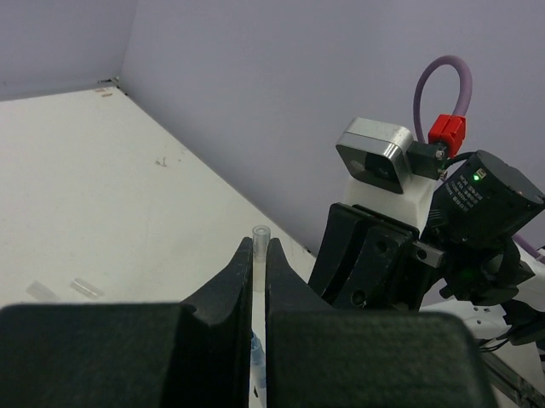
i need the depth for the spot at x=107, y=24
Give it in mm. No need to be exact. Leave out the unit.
726
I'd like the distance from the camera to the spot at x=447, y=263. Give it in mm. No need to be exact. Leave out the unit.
271
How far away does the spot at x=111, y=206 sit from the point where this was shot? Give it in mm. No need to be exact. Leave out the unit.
576
